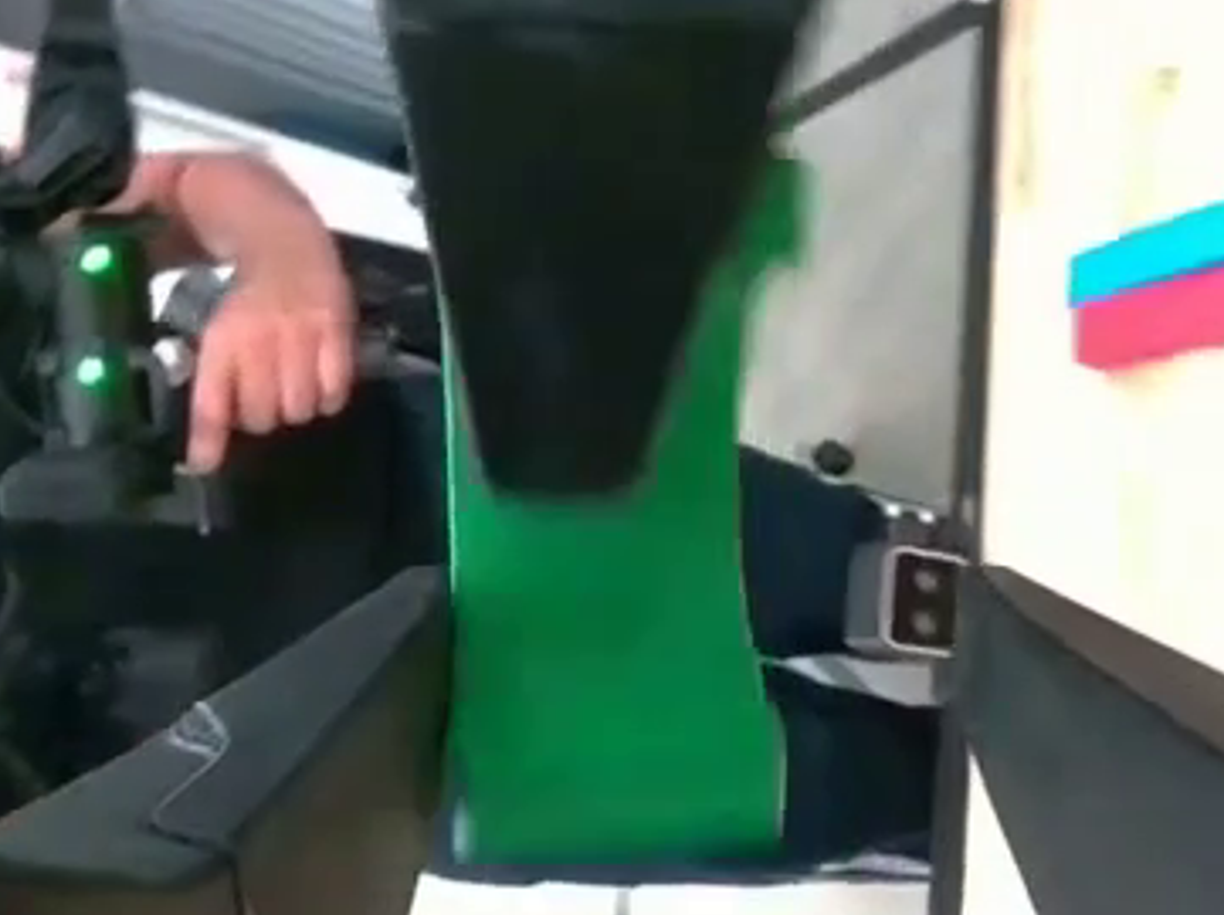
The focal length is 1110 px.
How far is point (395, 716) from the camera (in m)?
0.083
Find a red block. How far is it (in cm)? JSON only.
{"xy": [1198, 310], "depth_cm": 41.0}
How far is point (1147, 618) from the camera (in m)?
0.412
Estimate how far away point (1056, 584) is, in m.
0.452
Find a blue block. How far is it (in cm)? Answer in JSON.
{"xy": [1191, 242], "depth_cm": 41.2}
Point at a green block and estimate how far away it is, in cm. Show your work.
Location: (612, 716)
Edges: (451, 505), (736, 514)
Size in the image = √((736 − 451)² + (514 − 505)²) = 285 px
Physical size ≈ 2.6 cm
Depth = focal length × physical size ÷ size in the image = 1110 × 2.6 ÷ 285 = 10.1 cm
